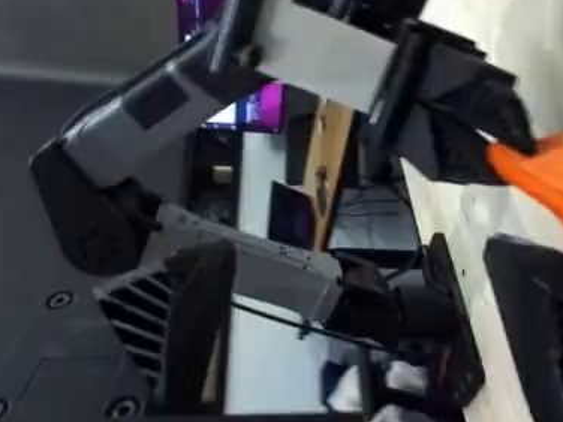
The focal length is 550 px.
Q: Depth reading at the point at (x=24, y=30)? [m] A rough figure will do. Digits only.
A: 3.4
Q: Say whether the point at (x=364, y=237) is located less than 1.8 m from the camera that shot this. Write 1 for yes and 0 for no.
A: 0
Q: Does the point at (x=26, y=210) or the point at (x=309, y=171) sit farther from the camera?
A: point at (x=26, y=210)
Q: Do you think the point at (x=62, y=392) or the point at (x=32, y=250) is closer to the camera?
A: point at (x=62, y=392)
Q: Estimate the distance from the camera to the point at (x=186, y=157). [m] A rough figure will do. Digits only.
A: 3.4
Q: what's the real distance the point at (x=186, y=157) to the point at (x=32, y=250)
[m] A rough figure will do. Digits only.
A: 1.0
